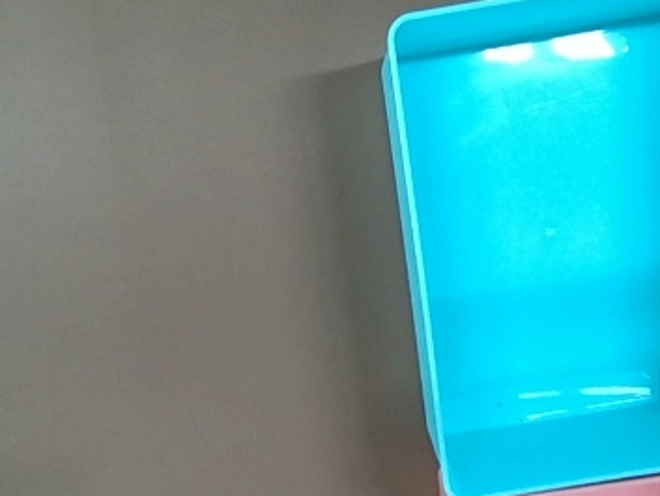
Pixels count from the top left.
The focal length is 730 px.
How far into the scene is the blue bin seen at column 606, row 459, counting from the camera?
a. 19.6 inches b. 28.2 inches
a
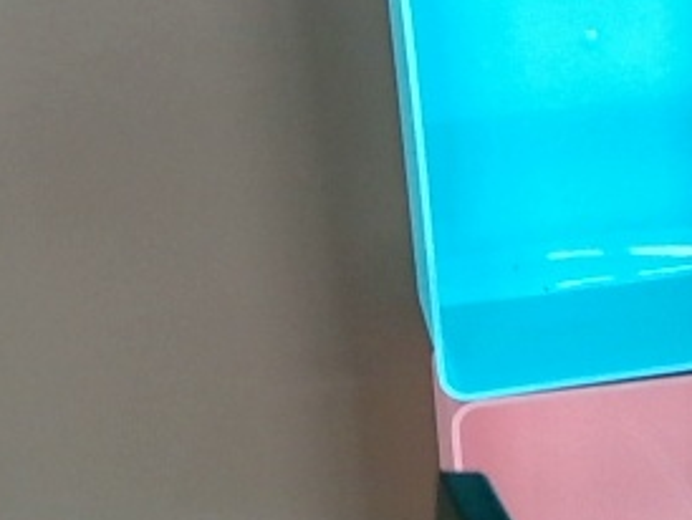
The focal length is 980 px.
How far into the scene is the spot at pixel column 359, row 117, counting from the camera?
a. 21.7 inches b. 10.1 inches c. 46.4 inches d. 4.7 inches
a
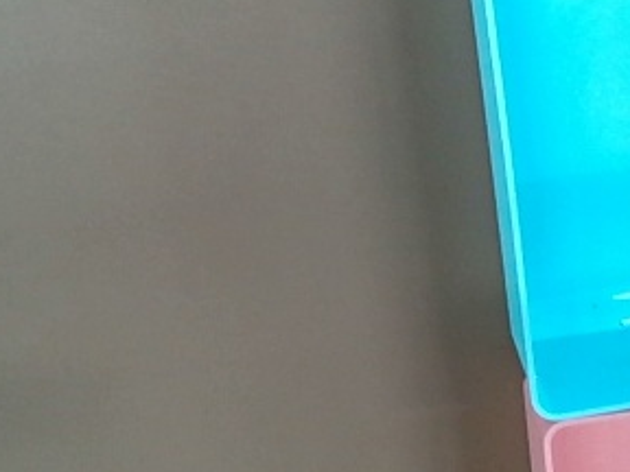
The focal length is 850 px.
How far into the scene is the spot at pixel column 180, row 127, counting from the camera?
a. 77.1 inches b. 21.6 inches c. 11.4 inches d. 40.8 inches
b
